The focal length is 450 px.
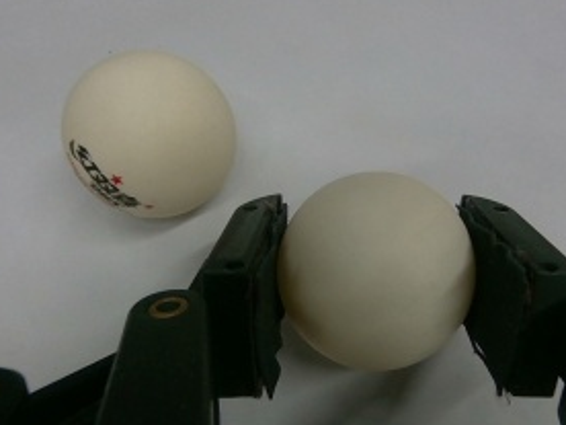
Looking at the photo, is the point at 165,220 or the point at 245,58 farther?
the point at 245,58

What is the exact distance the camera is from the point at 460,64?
157 millimetres

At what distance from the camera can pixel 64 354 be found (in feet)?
0.349

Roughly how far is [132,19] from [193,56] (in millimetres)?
32

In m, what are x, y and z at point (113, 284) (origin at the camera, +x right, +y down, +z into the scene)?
(-0.042, 0.018, 0.115)

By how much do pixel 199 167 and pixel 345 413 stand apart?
0.065m

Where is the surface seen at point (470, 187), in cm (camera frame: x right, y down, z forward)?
(5.6, -0.7, 12.8)

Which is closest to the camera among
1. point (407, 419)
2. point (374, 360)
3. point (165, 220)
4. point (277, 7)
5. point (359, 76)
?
point (374, 360)

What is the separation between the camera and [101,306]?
11.2cm

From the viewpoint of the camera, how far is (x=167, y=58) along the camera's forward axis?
0.351 ft

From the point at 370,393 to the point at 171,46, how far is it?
13.3 centimetres

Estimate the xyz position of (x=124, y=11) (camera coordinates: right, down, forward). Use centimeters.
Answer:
(-5.9, -7.5, 17.4)

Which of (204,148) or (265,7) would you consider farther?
(265,7)

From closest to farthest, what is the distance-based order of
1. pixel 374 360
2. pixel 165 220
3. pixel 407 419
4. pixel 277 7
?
pixel 374 360 < pixel 407 419 < pixel 165 220 < pixel 277 7

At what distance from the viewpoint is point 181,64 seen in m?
0.107

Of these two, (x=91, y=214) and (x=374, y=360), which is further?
(x=91, y=214)

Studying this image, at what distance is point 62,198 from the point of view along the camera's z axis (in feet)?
0.425

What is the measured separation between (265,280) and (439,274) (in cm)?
2.8

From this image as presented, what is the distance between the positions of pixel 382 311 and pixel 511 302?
0.020 m

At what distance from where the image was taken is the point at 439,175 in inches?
5.14

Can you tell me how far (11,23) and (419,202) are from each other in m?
0.169

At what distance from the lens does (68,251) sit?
0.395 feet

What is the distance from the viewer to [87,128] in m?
0.098
